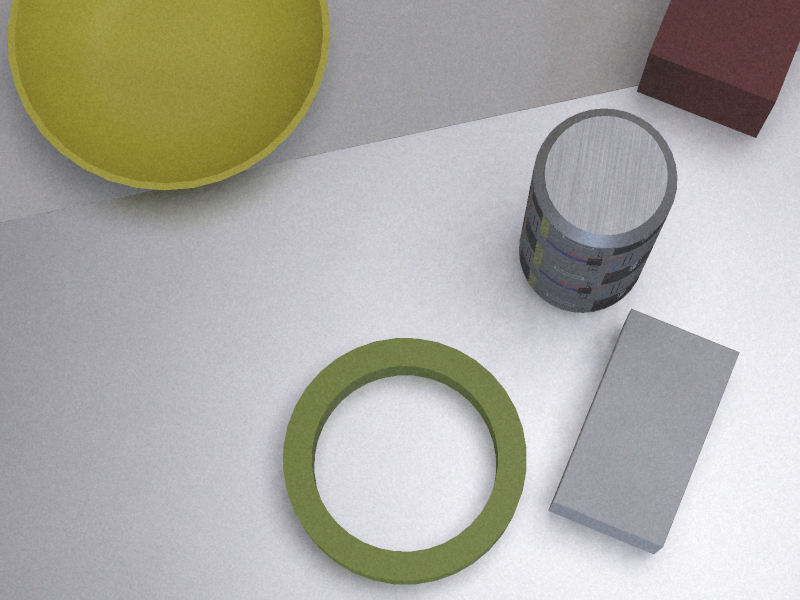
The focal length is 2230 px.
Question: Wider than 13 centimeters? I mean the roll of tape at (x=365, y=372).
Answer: No

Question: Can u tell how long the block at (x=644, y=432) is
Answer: 9 centimeters

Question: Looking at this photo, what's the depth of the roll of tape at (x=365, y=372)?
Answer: 91 centimeters

